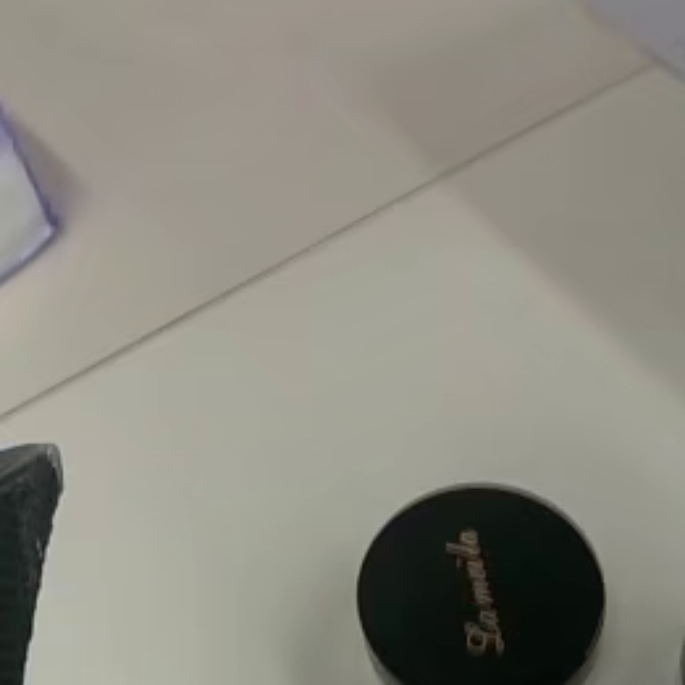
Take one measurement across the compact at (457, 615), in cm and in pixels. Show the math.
Physical span ≈ 4.9 cm
Opposite edges: (360, 615), (602, 615)
Span in pixels = 602 - 360 = 242 px
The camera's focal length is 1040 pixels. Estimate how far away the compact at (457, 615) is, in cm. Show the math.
Depth = focal length · physical span / span in pixels = 1040 · 4.9 / 242 = 21.1 cm
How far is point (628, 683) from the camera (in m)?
0.220
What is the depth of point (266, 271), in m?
0.325
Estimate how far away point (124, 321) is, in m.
0.326
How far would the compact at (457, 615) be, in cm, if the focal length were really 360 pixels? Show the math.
Depth = focal length · physical span / span in pixels = 360 · 4.9 / 242 = 7.3 cm
